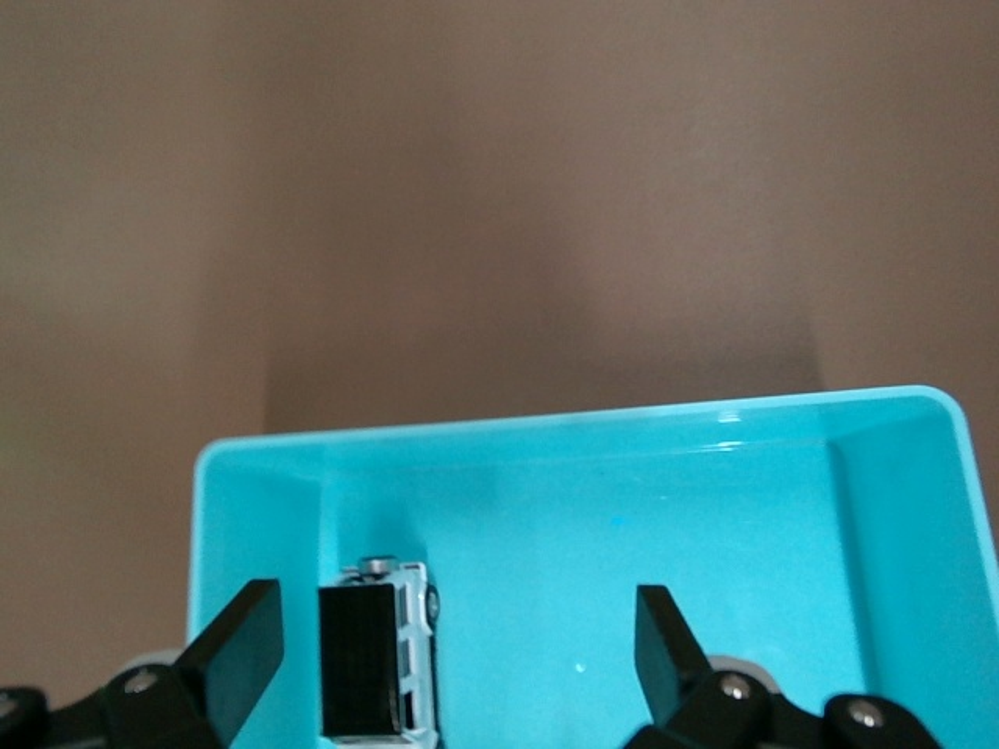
I can touch the white jeep toy near x=378, y=653 with my fingertips by moving 50 millimetres left, 92 millimetres down and 124 millimetres forward.
The planar move that aligns the end effector with the turquoise bin near x=625, y=426 is 65 millimetres right and 26 millimetres up.
In the pointing direction, the distance still to close between the jaws and the turquoise bin near x=625, y=426 is 102 millimetres.
